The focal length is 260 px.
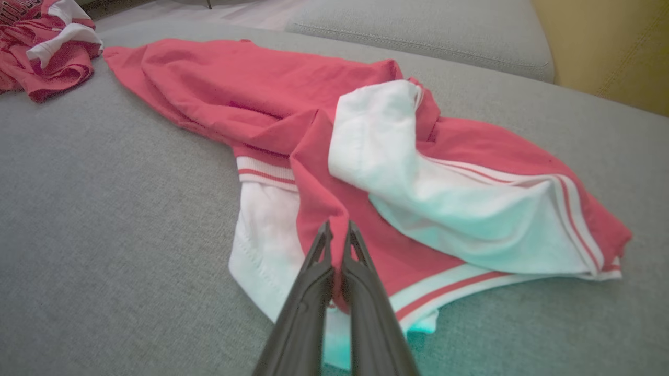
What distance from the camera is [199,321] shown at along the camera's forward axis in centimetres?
12.8

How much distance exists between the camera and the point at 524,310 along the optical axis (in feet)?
0.411

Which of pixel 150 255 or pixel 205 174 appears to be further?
pixel 205 174

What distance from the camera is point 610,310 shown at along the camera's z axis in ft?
0.408

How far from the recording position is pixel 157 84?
211mm

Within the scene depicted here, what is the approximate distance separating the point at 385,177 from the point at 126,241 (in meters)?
0.157

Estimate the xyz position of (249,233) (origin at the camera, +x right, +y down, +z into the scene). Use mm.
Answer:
(-46, 13, 137)

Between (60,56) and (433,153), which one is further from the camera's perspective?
(60,56)

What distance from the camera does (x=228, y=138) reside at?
0.585 feet

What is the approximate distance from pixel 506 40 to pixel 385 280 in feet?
1.789

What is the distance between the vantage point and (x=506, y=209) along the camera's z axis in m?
0.117

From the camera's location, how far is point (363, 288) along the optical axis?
7.3 cm

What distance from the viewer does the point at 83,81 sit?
0.865 feet

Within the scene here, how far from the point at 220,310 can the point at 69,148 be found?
7.87 inches

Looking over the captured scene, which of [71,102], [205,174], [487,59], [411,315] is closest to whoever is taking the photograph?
[411,315]

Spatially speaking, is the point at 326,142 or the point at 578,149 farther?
the point at 578,149

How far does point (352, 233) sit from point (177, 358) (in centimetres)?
10.6

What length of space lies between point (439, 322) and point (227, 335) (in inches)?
4.05

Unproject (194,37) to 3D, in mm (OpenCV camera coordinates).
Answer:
(-193, -237, 346)

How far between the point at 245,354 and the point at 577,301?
167mm

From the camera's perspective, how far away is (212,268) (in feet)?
0.464

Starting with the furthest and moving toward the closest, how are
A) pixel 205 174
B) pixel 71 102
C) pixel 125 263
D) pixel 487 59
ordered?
pixel 487 59 > pixel 71 102 > pixel 205 174 > pixel 125 263

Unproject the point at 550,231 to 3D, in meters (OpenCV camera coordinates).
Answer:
(0.104, 0.011, 0.121)
